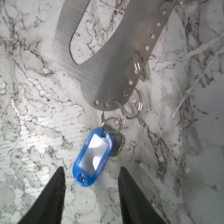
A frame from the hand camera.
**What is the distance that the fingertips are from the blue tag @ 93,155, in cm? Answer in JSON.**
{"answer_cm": 2.0}

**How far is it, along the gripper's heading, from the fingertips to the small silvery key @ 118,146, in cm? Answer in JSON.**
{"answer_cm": 2.5}

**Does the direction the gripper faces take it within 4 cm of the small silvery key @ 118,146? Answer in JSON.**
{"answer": true}

